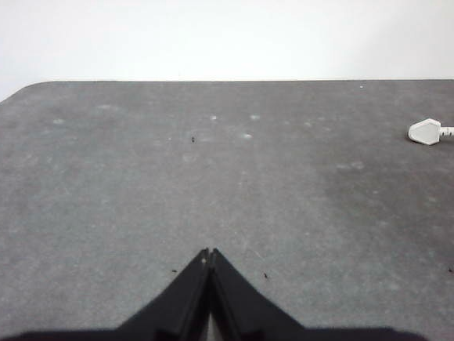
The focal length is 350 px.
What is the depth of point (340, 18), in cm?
65.0
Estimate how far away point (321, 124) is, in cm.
52.2
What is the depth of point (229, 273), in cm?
11.0
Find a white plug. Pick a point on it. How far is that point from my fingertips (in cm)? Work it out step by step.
Where the fingertips would meet: pixel (209, 260), depth ≈ 13.3 cm
White plug: pixel (426, 132), depth ≈ 46.1 cm
Forward = object depth − fingertip depth = 46.1 − 13.3 = 32.8 cm
Right of the fingertips ≈ 28.1 cm
Down from the fingertips ≈ -10.0 cm
Total distance = √(forward² + right² + down²) = √(32.8² + 28.1² + (-10.0)²) = 44.3 cm
